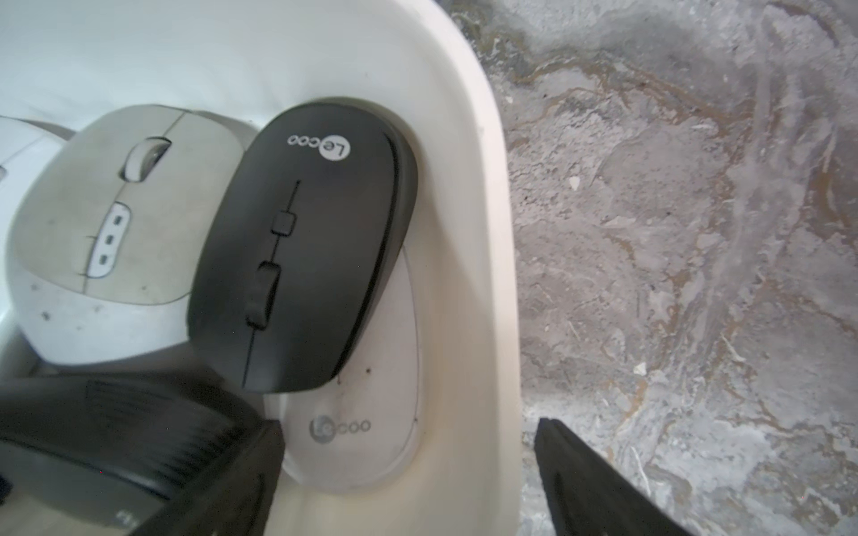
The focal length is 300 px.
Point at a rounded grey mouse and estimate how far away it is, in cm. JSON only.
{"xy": [116, 222], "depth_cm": 9.8}
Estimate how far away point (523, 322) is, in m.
0.14
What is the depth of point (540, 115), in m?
0.14
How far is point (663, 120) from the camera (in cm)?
14.3
